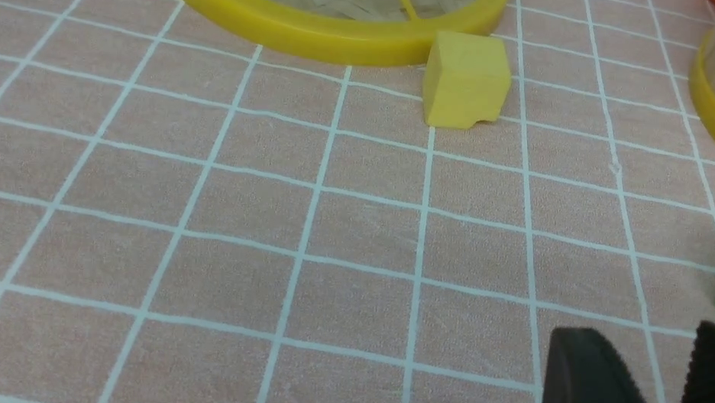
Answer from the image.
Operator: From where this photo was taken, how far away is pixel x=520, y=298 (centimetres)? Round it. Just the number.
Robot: 28
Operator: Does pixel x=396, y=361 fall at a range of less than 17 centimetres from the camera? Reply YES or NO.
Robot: NO.
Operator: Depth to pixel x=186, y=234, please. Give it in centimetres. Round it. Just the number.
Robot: 27
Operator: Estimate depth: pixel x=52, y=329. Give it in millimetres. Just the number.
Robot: 232
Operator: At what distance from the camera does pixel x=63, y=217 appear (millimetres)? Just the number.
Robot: 264
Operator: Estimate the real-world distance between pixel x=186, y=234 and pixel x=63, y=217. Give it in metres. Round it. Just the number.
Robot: 0.04
